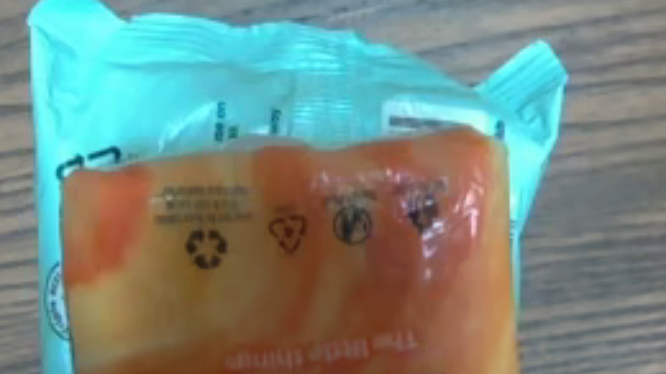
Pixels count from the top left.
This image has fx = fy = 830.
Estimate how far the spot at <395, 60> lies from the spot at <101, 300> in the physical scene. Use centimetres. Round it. ~7 cm
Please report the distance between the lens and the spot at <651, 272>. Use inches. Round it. ~9 in
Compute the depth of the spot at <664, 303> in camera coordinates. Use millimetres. ~233 mm
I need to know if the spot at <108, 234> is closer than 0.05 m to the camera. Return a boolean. false
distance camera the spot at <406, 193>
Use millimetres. ~95 mm
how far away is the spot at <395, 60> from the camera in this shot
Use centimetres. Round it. ~14 cm
